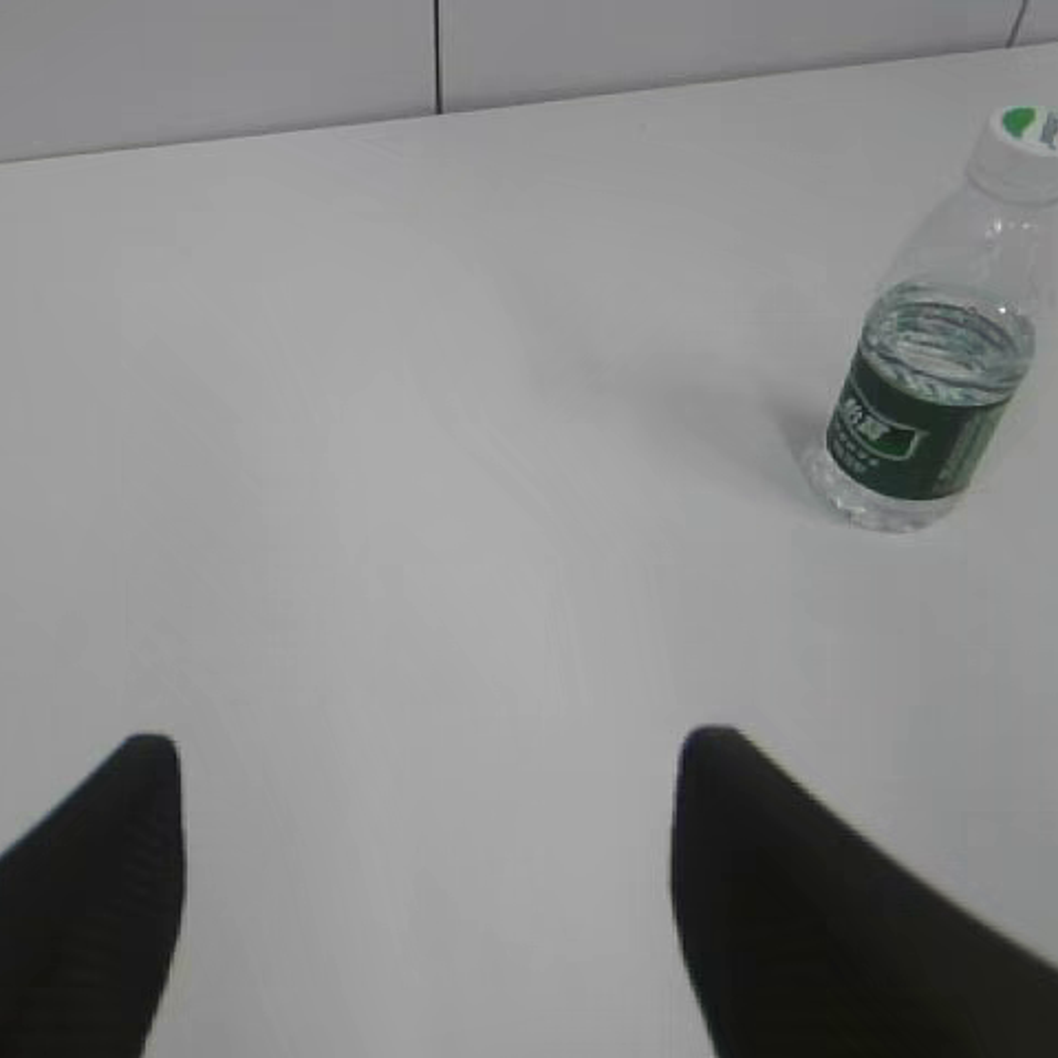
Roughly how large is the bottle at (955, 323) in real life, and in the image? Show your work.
Real size ≈ 17.1 cm
Opposite edges: (861, 526), (1055, 110)
Size in pixels = √((1055 − 861)² + (526 − 110)²) = 459 px
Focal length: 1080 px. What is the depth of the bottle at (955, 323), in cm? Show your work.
Distance from the camera = focal length × real size / size in pixels = 1080 × 17.1 / 459 = 40.2 cm
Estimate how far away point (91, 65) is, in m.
0.67
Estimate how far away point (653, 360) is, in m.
0.54
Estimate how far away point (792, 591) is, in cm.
44.3
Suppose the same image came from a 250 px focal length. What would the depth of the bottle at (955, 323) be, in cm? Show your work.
Distance from the camera = focal length × real size / size in pixels = 250 × 17.1 / 459 = 9.3 cm
